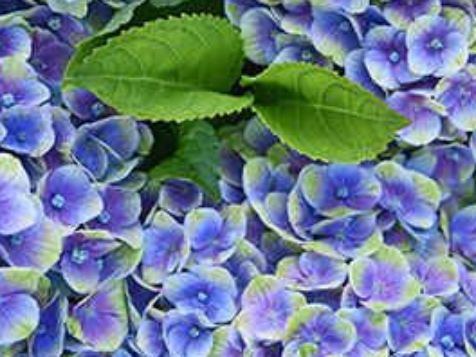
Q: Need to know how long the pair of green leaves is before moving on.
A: The estimated length of the pair of green leaves is 6 in.
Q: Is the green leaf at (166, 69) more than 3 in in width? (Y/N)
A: N
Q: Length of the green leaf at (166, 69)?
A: Physically, the green leaf at (166, 69) is about 3 in in length.
